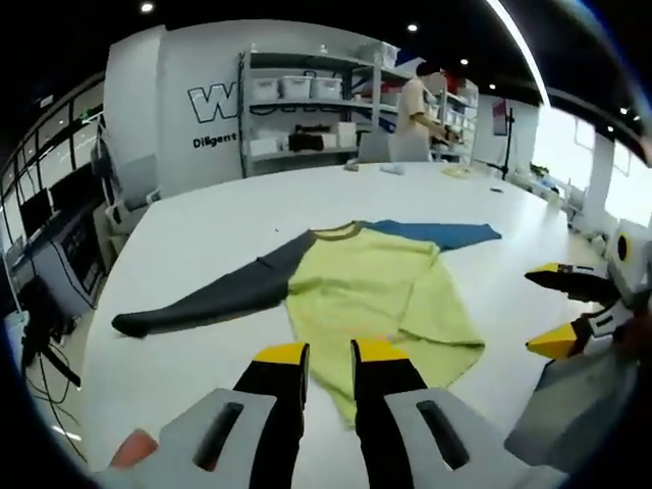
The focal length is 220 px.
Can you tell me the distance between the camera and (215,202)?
689mm

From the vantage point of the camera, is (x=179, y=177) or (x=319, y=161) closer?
(x=179, y=177)

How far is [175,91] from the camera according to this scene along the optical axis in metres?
1.44

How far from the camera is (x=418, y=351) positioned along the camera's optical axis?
23.7cm

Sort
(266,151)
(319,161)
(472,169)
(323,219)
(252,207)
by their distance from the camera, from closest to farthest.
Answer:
(323,219) < (252,207) < (472,169) < (266,151) < (319,161)

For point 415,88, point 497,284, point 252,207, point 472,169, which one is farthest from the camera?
point 472,169

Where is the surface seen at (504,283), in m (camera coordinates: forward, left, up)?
(0.336, -0.361, -0.082)

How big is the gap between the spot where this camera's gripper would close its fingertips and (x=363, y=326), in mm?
169

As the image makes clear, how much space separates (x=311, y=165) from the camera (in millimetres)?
2578

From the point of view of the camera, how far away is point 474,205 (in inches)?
28.21

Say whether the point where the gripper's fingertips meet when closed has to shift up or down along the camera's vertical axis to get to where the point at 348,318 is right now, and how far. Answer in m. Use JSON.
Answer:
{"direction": "down", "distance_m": 0.052}

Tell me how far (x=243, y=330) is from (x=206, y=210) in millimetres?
523

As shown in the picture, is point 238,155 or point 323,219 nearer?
point 323,219

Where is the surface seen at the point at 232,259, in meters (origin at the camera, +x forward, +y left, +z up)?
(0.407, 0.199, -0.030)

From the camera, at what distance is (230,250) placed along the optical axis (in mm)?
435

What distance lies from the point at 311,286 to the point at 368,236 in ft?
0.65

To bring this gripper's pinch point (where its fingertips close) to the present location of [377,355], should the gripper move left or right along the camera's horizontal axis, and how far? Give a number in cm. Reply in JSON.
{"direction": "right", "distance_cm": 2.3}

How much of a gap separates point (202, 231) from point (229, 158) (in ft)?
6.94

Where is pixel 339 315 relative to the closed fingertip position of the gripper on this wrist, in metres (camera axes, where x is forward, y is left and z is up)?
(0.167, -0.015, -0.049)

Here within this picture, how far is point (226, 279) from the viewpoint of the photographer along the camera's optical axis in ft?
1.13

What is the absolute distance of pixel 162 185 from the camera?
1.86 metres

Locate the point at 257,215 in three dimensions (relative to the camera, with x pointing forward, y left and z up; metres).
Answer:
(0.582, 0.208, 0.081)

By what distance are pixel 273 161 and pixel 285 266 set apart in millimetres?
2253

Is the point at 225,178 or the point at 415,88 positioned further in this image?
the point at 225,178

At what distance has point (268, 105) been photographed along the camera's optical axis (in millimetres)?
1931

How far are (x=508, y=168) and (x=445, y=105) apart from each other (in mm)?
1878

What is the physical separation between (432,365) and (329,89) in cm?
234.6
